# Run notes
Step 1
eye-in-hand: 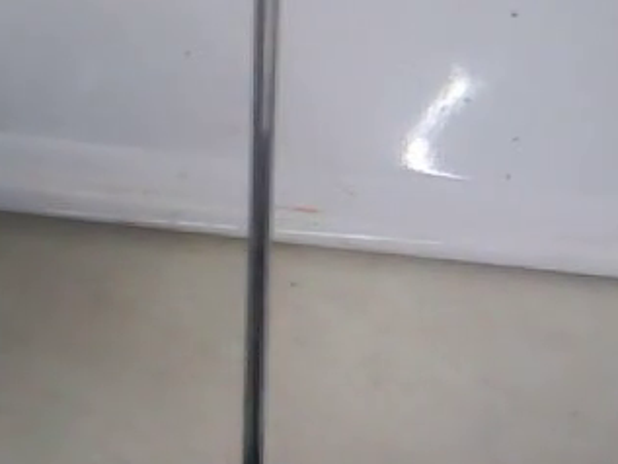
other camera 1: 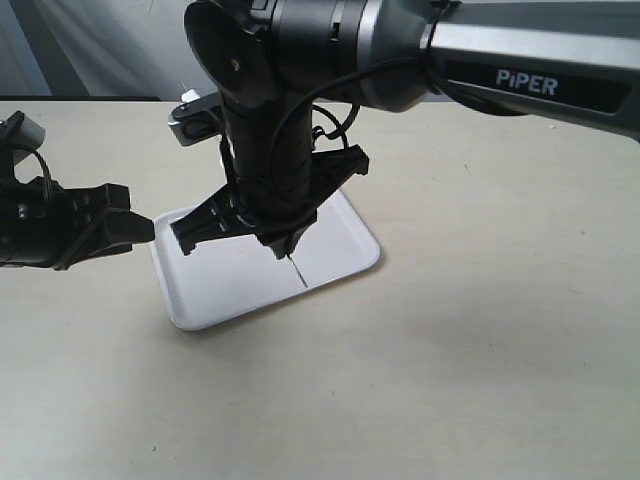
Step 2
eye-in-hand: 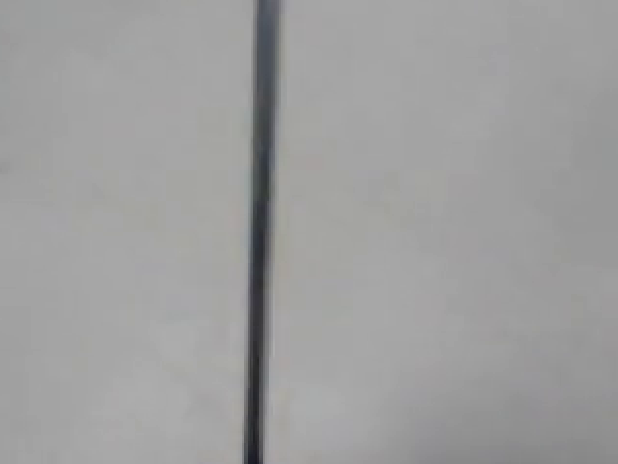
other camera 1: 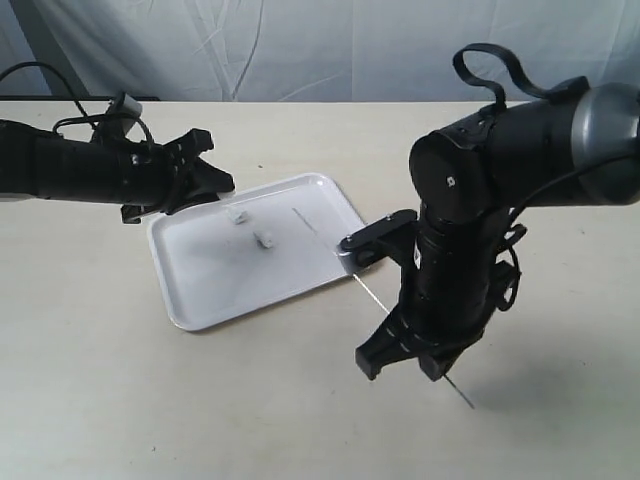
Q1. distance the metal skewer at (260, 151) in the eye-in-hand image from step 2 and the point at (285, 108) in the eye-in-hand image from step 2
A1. 0.8 centimetres

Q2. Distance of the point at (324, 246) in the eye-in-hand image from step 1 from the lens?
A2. 25.0 centimetres

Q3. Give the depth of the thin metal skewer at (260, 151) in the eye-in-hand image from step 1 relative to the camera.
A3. 24.1 centimetres

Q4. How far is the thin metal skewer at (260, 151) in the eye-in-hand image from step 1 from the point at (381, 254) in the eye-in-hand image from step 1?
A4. 4.2 centimetres

